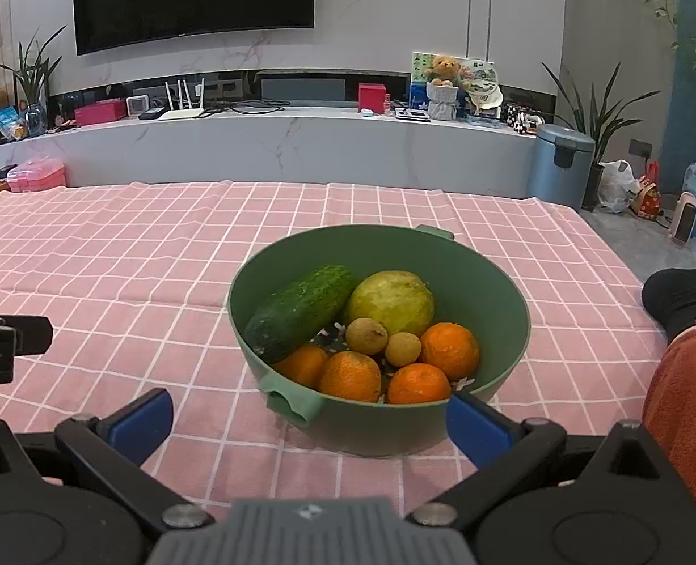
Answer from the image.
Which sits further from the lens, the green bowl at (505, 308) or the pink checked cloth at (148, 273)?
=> pink checked cloth
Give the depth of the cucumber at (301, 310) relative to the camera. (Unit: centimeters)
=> 24.2
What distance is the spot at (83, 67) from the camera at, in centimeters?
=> 170.1
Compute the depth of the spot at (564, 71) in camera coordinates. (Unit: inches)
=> 66.5
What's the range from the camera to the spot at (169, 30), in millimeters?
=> 1575
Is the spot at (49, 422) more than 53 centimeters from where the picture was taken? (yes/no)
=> no
